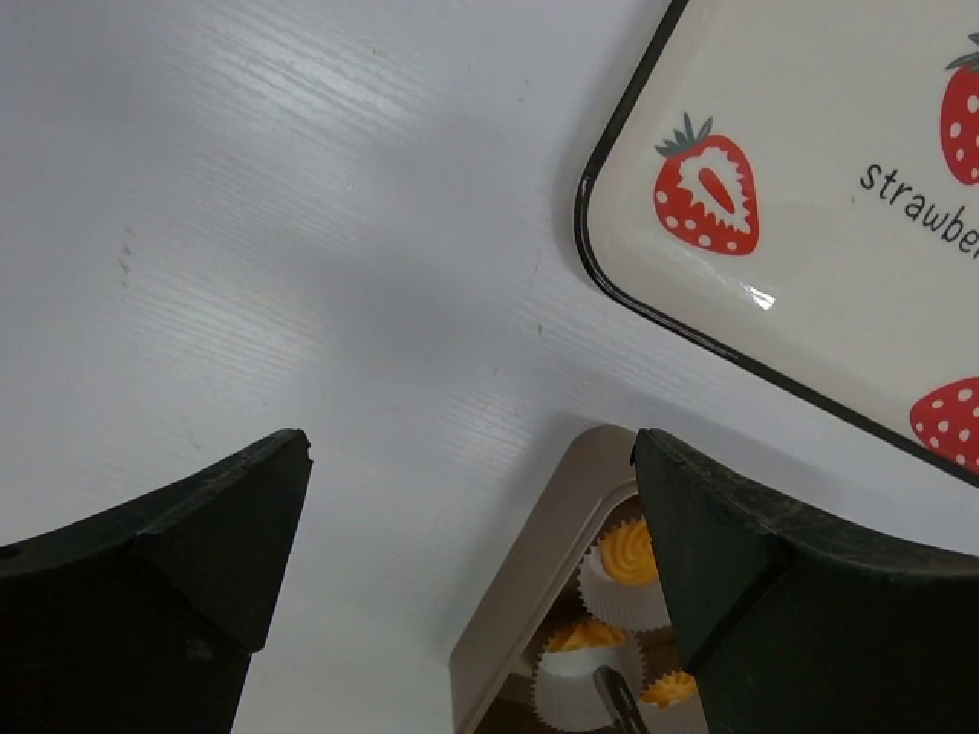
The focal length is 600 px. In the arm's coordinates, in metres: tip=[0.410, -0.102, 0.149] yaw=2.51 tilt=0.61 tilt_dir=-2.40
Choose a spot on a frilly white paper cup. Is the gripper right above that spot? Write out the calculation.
Frilly white paper cup: at (569, 704)
Where the gripper would land: (441, 327)
Offset right in the picture ≈ 0.065 m
Offset up in the picture ≈ -0.220 m
Picture right, in the arm's axes = (cos(yaw), sin(yaw)) = (cos(2.51), sin(2.51)) = (-0.807, 0.590)
Picture up, in the arm's axes = (-sin(yaw), cos(yaw)) = (-0.590, -0.807)
Move = offset right * picture right + offset up * picture up = 0.065 * (-0.807, 0.590) + (-0.220) * (-0.590, -0.807) = (0.077, 0.216) m
New position = tip + move = (0.410, -0.102) + (0.077, 0.216) = (0.487, 0.114) m
Distance to move = sqrt(0.077^2 + 0.216^2) = 0.229 m
Lined up (within 0.02 m)? 0.229 >= 0.02, so no
